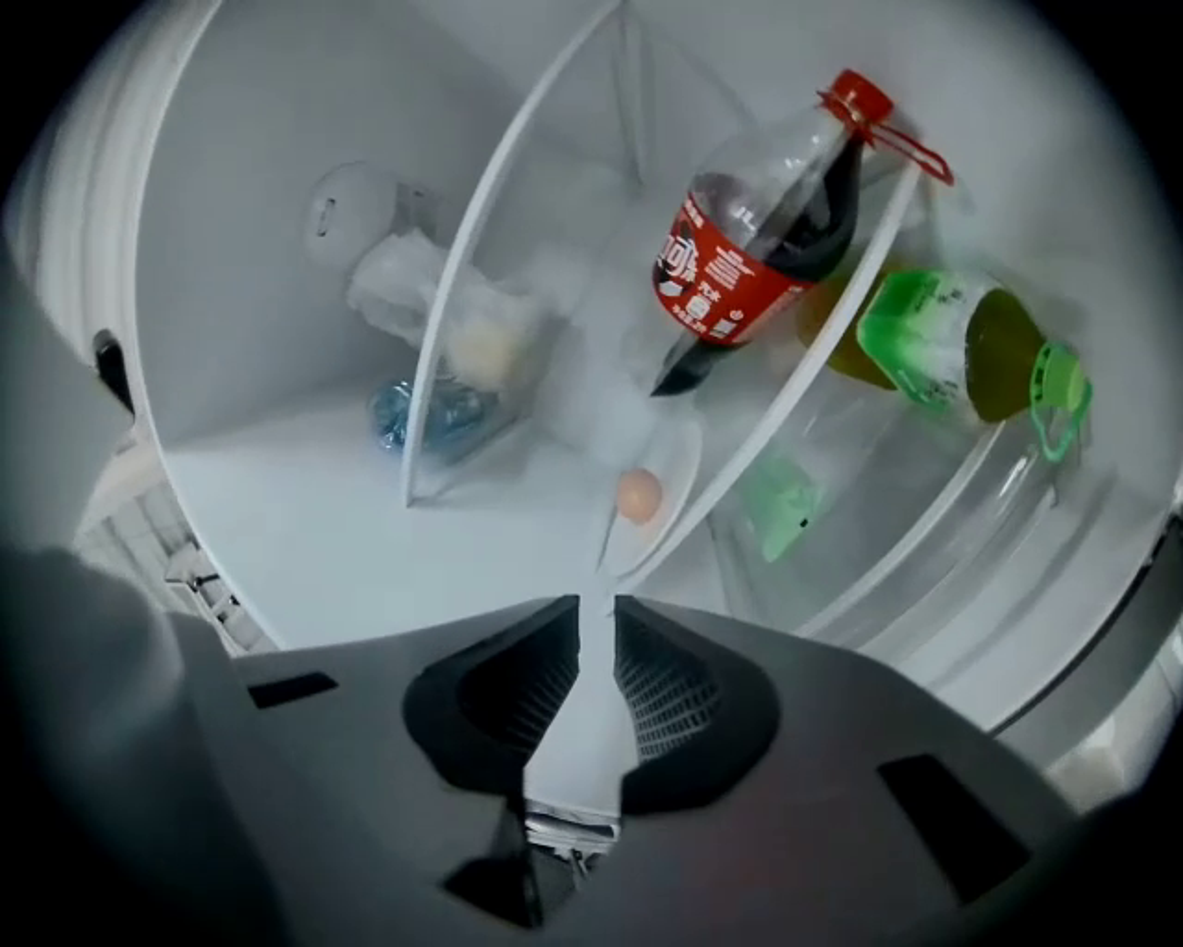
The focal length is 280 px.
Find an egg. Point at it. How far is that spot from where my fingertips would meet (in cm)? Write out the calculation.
Where the fingertips would meet: at (574, 600), depth ≈ 10.7 cm
Egg: at (638, 491), depth ≈ 22.4 cm
Ahead = object depth - fingertip depth = 22.4 - 10.7 = 11.7 cm
Right of the fingertips ≈ 4.5 cm
Down from the fingertips ≈ -3.5 cm
Straight-line distance = √(ahead² + right² + down²) = √(11.7² + 4.5² + (-3.5)²) = 13.0 cm
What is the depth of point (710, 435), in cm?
38.9
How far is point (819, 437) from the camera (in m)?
0.354
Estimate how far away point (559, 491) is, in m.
0.341
